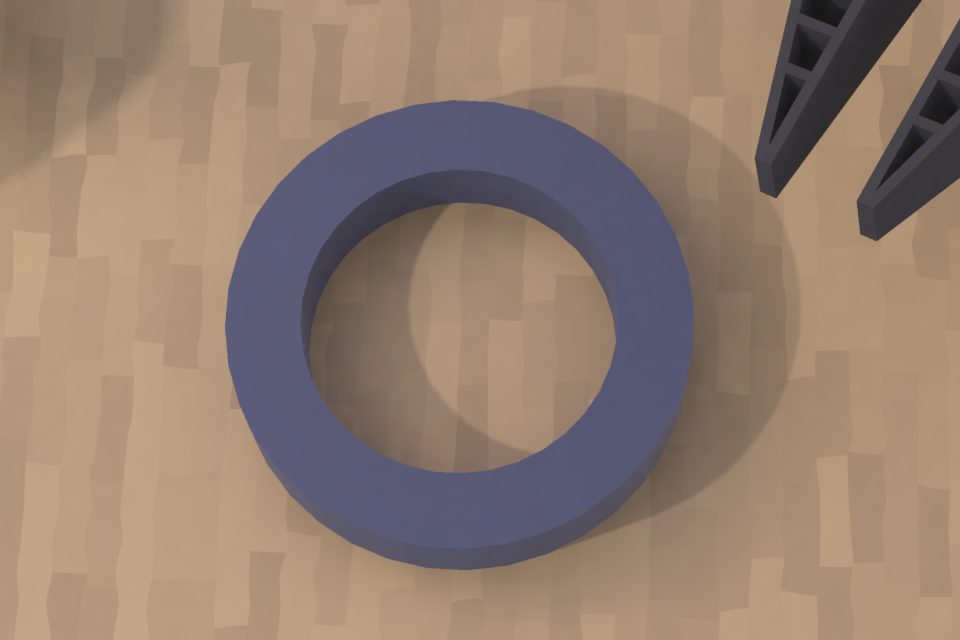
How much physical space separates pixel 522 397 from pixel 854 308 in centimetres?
8.5

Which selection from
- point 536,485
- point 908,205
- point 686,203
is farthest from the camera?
point 686,203

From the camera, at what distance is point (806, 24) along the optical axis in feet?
1.89

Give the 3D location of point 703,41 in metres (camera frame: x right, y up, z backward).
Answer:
(0.057, 0.071, -0.714)

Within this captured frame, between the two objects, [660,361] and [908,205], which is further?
[660,361]

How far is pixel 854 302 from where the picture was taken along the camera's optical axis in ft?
2.27

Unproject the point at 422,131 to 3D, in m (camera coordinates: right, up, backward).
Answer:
(-0.014, 0.046, -0.683)

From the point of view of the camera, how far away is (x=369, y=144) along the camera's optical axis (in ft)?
2.24

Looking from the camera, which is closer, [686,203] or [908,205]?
[908,205]

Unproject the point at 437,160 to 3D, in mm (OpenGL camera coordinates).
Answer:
(-10, 39, -681)

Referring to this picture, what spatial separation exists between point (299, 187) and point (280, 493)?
0.245 ft

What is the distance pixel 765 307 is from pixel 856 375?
0.092 feet

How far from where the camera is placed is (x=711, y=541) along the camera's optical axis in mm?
675

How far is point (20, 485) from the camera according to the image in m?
0.69

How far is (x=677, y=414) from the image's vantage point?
2.218ft

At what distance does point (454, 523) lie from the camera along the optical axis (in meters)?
0.65

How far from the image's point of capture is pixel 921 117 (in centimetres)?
56.2

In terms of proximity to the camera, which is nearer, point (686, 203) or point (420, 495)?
point (420, 495)

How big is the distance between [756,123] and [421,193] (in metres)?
0.09

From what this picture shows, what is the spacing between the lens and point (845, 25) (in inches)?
22.58

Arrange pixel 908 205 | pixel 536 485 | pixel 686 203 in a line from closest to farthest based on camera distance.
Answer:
pixel 908 205, pixel 536 485, pixel 686 203

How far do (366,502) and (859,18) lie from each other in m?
0.17

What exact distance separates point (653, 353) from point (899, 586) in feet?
0.27
